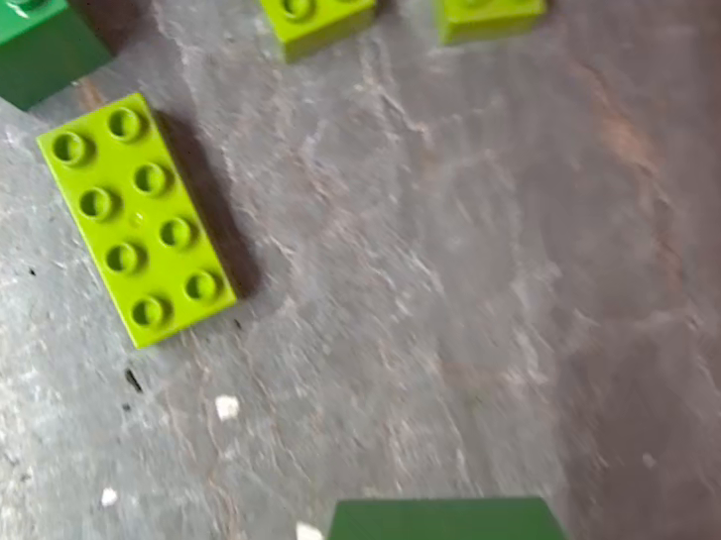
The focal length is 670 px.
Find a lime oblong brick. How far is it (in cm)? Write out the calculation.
Location: (110, 160)
Opposite edges: (86, 244), (189, 196)
Size in pixels = √((189 - 86)² + (244 - 196)²) = 114 px
Real size ≈ 3.2 cm
Distance from the camera = focal length × real size / size in pixels = 670 × 3.2 / 114 = 18.8 cm
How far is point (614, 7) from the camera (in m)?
0.24
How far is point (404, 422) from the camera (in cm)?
22.5
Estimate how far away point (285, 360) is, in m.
0.22
